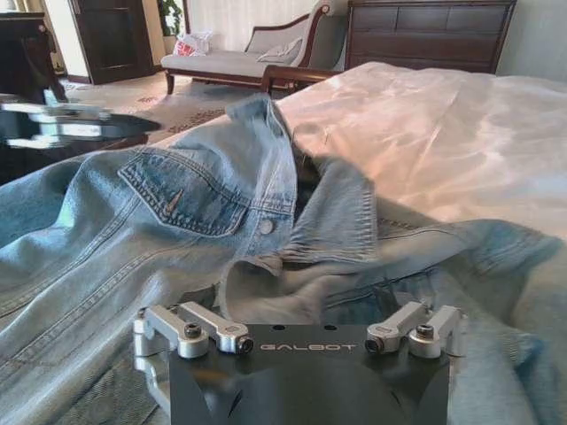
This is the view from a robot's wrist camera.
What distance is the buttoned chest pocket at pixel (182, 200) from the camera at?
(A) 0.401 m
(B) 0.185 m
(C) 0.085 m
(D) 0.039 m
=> A
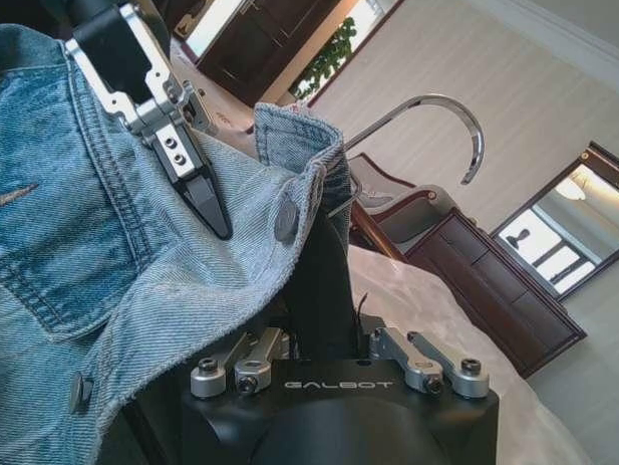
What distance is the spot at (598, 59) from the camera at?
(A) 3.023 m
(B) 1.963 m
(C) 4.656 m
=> A
